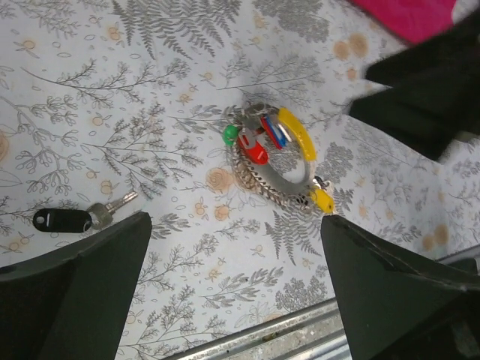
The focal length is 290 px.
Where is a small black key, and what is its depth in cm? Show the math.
Location: (49, 220)
Edges: (62, 209), (62, 231)
Apparent span = 231 - 209 = 22 px
Physical span ≈ 2.1 cm
Distance = focal length * physical span / apparent span = 290 * 2.1 / 22 = 27.7 cm
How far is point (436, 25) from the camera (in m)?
0.518
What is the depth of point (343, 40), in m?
0.442
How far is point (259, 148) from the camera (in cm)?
35.0
